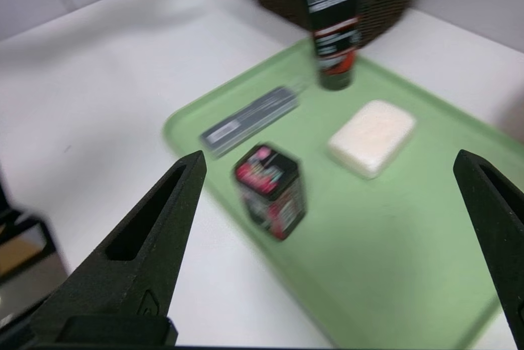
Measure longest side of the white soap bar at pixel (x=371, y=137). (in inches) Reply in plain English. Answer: The span of the white soap bar at pixel (x=371, y=137) along its longest direction is 3.5 inches.
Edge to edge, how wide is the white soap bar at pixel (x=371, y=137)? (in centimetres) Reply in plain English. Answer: The white soap bar at pixel (x=371, y=137) measures 6.2 centimetres across.
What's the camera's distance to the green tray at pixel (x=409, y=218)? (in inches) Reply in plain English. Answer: In camera coordinates, the green tray at pixel (x=409, y=218) has a depth of 12.2 inches.
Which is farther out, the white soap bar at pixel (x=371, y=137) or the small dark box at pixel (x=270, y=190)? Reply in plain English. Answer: Of the two, the white soap bar at pixel (x=371, y=137) and the small dark box at pixel (x=270, y=190), the farther is the white soap bar.
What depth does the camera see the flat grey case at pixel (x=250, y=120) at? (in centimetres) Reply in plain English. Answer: The distance between the lens and the flat grey case at pixel (x=250, y=120) is 38.1 centimetres.
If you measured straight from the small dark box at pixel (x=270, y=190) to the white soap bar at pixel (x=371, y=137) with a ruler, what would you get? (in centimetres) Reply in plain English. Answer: The 3D distance between the small dark box at pixel (x=270, y=190) and the white soap bar at pixel (x=371, y=137) comes to 14.3 centimetres.
